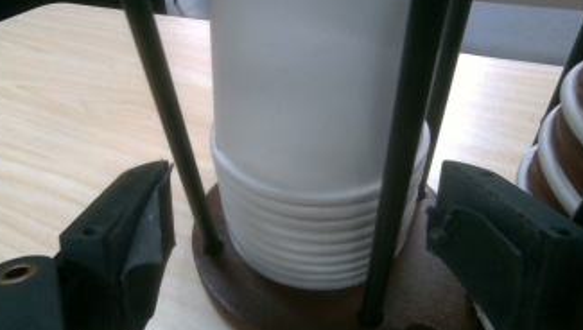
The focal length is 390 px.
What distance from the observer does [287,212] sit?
0.116 metres

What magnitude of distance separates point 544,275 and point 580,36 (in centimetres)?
8.2

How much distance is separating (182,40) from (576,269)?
337 mm

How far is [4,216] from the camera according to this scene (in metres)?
0.186

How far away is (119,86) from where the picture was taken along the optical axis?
0.283m

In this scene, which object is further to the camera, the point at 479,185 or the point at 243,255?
the point at 243,255

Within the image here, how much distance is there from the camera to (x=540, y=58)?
1583mm

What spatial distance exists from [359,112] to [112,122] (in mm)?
201

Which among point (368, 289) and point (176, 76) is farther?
point (176, 76)

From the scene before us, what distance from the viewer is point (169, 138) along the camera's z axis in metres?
0.116

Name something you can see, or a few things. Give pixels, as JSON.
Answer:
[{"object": "wire holder", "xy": [291, 300]}]

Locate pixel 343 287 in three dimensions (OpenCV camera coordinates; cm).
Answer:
(1.8, 4.3, 13.9)

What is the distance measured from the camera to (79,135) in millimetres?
237

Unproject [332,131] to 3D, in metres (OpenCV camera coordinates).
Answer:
(0.010, -0.008, 0.099)

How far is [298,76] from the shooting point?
0.303ft

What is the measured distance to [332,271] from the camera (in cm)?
13.2

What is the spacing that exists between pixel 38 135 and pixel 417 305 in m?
0.238

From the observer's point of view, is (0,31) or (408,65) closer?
(408,65)
